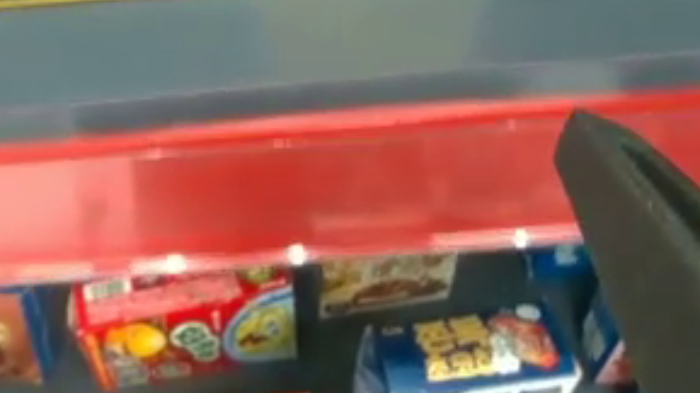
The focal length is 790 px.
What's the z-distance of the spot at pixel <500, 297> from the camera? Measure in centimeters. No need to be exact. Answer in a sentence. The z-distance from the camera to the spot at pixel <500, 297> is 59 cm.
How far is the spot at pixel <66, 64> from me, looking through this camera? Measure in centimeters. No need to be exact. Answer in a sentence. The range from the camera to the spot at pixel <66, 64> is 22 cm.
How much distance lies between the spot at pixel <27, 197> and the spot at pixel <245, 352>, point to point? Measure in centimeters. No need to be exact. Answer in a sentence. The segment joining the spot at pixel <27, 197> and the spot at pixel <245, 352> has a length of 37 cm.
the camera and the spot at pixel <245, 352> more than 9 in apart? yes
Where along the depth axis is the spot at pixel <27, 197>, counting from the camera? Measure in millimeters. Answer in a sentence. The spot at pixel <27, 197> is at a depth of 198 mm.
